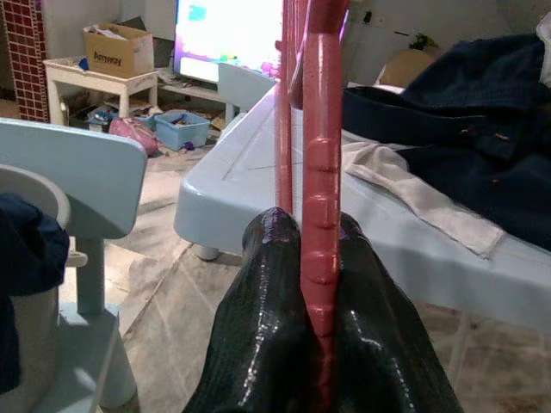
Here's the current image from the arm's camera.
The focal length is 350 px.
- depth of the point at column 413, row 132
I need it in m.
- 0.332 meters
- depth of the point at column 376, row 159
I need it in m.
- 0.319 meters
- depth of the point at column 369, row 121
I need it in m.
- 0.354 meters
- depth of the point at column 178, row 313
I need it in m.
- 1.036 meters
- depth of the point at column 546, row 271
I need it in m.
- 0.236 meters
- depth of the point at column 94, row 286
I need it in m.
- 0.628 meters
